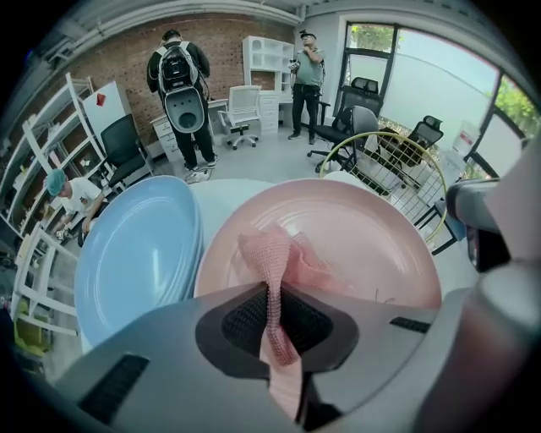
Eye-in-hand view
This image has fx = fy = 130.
Is the pink plate at [375, 233] less than 7 cm away from where the picture was taken?
A: No B: Yes
A: No
Compute the depth of the surface at [316, 132] in camera coordinates.
A: 75.6 cm B: 116.7 cm
B: 116.7 cm
Work out how far the surface at [324, 205] is from the camera's viewpoint.
A: 15.9 cm B: 6.2 cm C: 9.9 cm D: 3.9 cm
A: 15.9 cm
What's the camera depth reading for the surface at [226, 205]?
A: 18.3 cm B: 39.4 cm
A: 18.3 cm
How much farther from the viewer is the surface at [305, 146] than the surface at [231, 171]?
A: 20.2 cm B: 9.6 cm C: 89.5 cm D: 42.6 cm
D: 42.6 cm
Say the depth of the surface at [312, 203].
A: 7.4 cm B: 3.4 cm C: 15.9 cm
C: 15.9 cm
